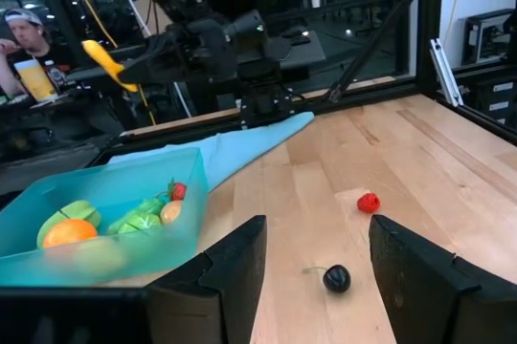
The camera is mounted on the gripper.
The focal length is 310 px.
Q1. Suppose the orange seen at (73,230) and the red strawberry seen at (369,202) swapped spots. In the image, which side of the red strawberry seen at (369,202) would the orange seen at (73,230) then be on: right or left?
A1. right

Q2. If the goal is to get the red strawberry seen at (369,202) farther from the photo's vertical midline, should I tap its left or right side?
A2. left

Q3. If you packed items into a bag while scanning the picture left to right, would the dark cherry seen at (337,277) go in after the orange seen at (73,230)?
A3. yes

